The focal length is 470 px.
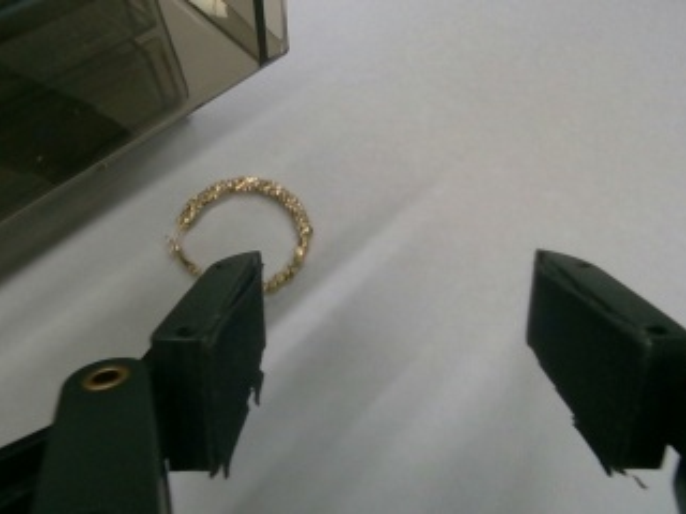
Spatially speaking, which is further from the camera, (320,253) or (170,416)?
(320,253)

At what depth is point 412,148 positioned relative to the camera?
0.575ft

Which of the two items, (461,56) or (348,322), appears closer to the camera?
(348,322)

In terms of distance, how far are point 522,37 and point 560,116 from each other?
48mm

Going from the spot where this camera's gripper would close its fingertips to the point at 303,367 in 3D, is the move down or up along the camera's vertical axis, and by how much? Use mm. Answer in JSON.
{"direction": "down", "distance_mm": 25}

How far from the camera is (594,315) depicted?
7.7 centimetres

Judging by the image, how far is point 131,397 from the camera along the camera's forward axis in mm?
61

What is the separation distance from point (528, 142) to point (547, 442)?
0.110 m

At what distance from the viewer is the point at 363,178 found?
0.168 m

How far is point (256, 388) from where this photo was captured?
13.1cm

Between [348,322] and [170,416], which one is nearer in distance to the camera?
[170,416]

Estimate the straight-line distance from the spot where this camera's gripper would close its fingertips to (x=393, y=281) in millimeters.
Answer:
37

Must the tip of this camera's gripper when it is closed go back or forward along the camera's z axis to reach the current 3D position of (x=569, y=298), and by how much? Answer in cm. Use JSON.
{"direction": "back", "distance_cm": 2.9}

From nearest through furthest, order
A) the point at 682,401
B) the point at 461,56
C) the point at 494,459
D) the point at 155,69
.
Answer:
1. the point at 682,401
2. the point at 494,459
3. the point at 155,69
4. the point at 461,56

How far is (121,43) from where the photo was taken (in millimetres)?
139

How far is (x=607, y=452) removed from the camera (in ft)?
0.242

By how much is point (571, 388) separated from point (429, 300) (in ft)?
0.214

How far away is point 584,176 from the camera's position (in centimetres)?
17.3

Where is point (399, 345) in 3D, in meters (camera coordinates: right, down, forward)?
(0.017, 0.027, 0.141)

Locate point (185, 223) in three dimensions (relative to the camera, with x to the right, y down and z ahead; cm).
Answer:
(-5.2, -1.1, 15.5)

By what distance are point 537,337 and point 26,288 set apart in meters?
0.146

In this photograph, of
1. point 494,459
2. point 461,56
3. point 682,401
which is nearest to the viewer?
point 682,401

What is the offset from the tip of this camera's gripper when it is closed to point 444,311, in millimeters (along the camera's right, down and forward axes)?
(21, 10, 33)

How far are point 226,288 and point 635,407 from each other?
6.8 cm

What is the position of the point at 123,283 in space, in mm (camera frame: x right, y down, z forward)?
(-68, 8, 146)

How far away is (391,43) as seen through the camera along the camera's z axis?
0.201 m

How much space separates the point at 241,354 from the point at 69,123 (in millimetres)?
108
